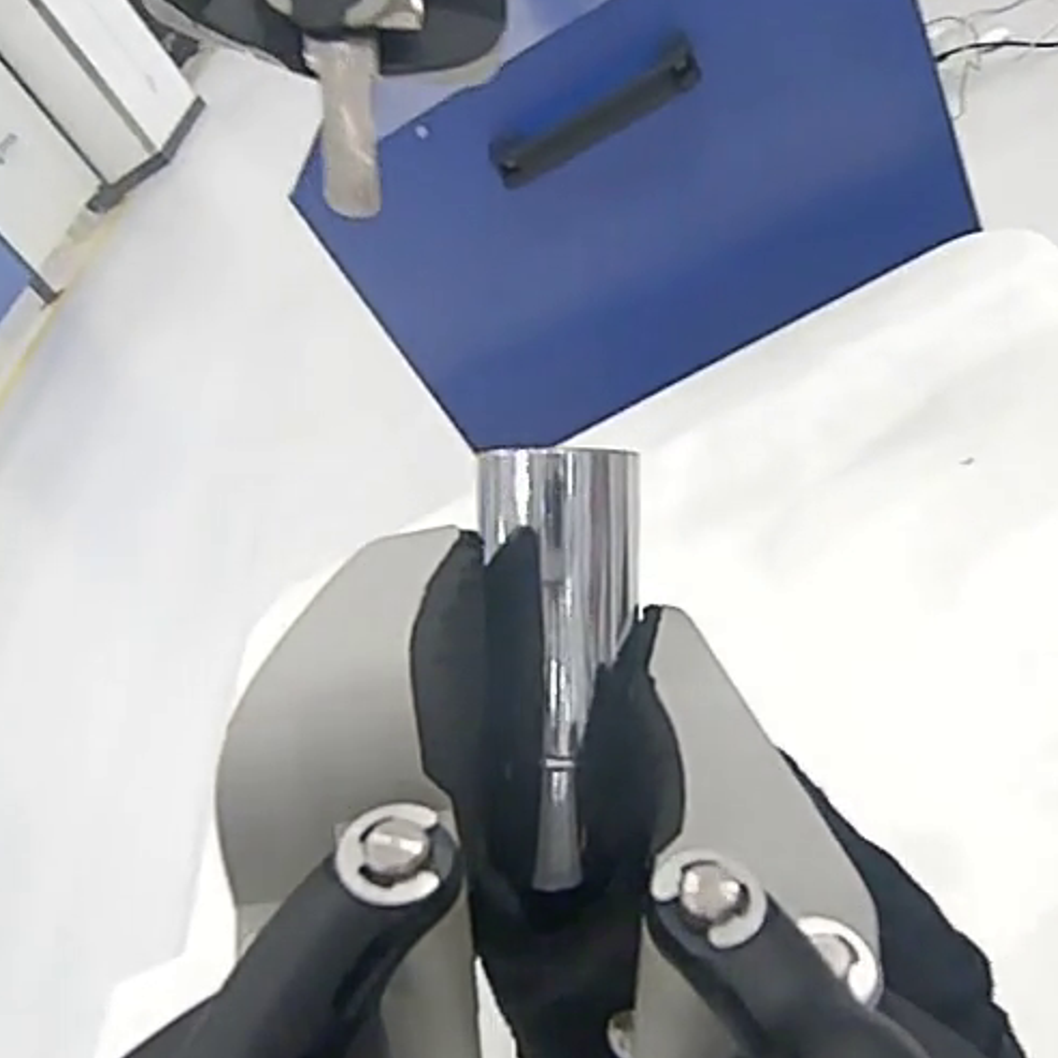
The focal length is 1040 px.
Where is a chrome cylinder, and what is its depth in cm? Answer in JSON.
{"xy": [566, 624], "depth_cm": 11.4}
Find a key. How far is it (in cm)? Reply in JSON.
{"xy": [351, 132], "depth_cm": 15.5}
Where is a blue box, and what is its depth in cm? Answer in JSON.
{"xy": [665, 132], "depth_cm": 64.7}
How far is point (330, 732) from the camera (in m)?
0.095
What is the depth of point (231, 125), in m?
5.546
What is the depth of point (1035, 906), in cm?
36.0
